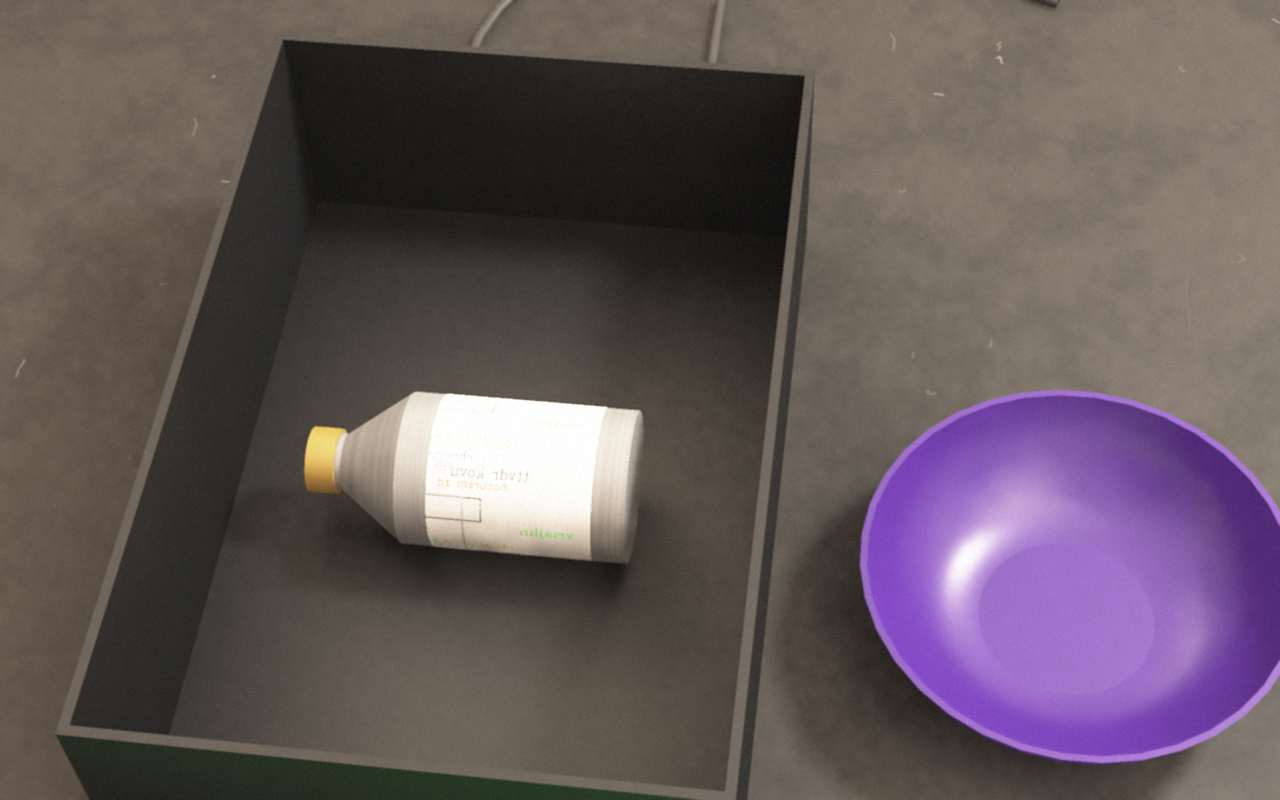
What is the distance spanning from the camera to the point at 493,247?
3.692 ft

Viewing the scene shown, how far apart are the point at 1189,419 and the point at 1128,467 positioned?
6.2 centimetres

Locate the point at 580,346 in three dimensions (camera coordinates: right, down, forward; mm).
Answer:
(-30, -27, 1085)

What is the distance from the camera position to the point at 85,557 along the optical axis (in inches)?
40.30

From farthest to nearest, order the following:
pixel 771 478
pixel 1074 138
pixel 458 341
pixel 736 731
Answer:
1. pixel 1074 138
2. pixel 458 341
3. pixel 771 478
4. pixel 736 731

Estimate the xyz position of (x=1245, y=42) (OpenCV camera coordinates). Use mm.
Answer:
(332, -196, 1201)

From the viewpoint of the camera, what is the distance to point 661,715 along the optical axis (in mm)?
962

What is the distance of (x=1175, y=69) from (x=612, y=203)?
32.3 cm

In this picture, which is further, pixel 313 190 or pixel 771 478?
pixel 313 190

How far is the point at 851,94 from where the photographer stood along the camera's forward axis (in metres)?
1.186

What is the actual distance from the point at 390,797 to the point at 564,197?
1.257ft

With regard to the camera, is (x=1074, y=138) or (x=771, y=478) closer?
(x=771, y=478)

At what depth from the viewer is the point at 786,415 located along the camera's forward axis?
1.040 metres

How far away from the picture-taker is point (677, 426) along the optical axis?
105.5 cm

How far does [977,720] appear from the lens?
931mm

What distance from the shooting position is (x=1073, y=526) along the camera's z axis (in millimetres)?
1012

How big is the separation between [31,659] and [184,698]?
7.7 centimetres
